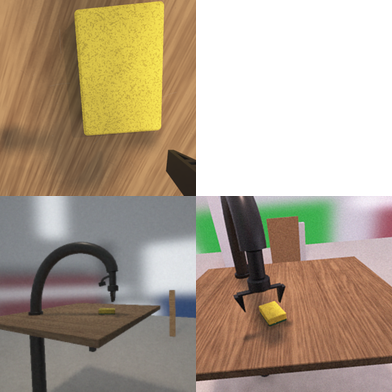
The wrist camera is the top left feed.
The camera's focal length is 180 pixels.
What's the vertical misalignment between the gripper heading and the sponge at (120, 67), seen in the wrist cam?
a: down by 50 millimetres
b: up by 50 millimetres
b: up by 50 millimetres
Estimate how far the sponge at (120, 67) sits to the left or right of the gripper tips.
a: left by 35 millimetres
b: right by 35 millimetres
b: right by 35 millimetres
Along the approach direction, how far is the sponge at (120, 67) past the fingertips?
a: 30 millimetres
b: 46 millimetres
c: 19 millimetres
b: 46 millimetres
